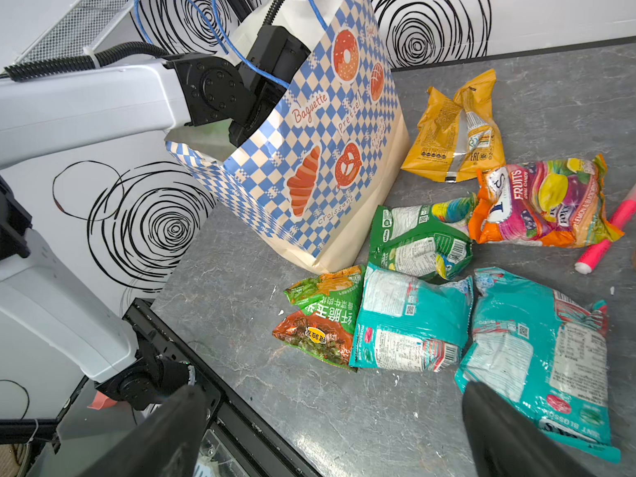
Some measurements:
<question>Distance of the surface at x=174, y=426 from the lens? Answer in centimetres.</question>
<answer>7.8cm</answer>
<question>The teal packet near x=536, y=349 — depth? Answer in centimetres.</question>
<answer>26.2cm</answer>
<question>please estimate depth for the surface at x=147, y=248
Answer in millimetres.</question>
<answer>717mm</answer>
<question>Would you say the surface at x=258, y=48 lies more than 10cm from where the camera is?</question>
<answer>yes</answer>
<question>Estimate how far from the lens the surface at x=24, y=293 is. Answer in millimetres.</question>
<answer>295mm</answer>
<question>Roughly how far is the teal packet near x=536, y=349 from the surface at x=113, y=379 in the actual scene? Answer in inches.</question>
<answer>20.1in</answer>
